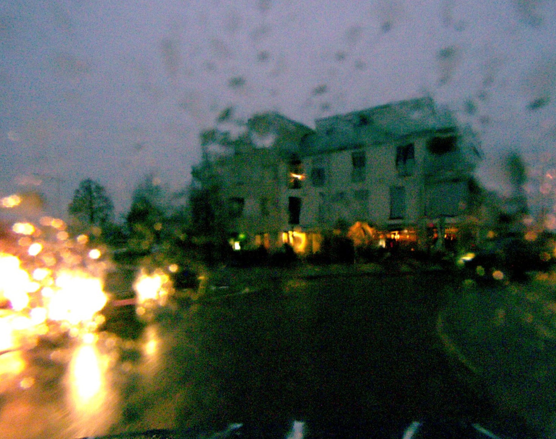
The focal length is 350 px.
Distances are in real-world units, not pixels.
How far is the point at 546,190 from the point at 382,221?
50.2 ft

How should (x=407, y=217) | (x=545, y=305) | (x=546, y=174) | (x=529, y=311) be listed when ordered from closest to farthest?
(x=529, y=311)
(x=545, y=305)
(x=407, y=217)
(x=546, y=174)

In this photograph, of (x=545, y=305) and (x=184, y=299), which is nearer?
(x=545, y=305)

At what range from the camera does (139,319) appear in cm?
735

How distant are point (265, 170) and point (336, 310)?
26136 mm

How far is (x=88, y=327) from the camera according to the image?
6.87 meters

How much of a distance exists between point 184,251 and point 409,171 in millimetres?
19883

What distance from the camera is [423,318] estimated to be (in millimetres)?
7111

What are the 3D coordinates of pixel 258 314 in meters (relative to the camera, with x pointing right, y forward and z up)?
(-0.44, 8.12, -2.26)

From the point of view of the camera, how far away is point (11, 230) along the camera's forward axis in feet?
218

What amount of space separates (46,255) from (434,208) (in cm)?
4134

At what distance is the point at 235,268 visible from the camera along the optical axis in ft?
79.7

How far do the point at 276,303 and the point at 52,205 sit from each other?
31.8 metres

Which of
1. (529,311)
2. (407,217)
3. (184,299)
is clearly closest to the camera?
(529,311)

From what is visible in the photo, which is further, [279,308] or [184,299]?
[184,299]

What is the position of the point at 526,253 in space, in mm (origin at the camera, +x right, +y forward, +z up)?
(9167, 12105, -1234)

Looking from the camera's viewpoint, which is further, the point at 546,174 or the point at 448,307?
the point at 546,174

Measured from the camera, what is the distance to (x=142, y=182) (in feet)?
109

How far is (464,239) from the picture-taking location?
24211 millimetres

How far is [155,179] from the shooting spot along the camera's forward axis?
3313cm

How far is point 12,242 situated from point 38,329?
68793mm

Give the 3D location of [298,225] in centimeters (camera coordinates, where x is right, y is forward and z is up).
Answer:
(173, 2755, -56)

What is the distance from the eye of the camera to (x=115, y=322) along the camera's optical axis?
23.3 feet
